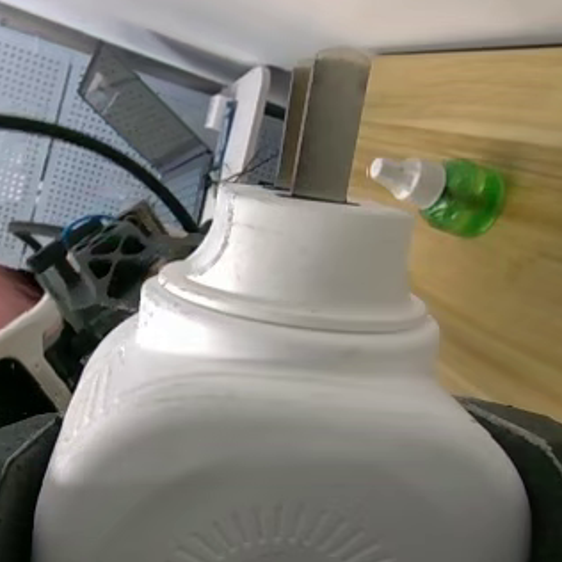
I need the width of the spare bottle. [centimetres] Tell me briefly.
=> Close to 3.7 centimetres.
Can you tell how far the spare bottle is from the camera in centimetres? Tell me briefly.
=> Looks like 42.4 centimetres.
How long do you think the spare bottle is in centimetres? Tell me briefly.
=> Around 8.4 centimetres long.
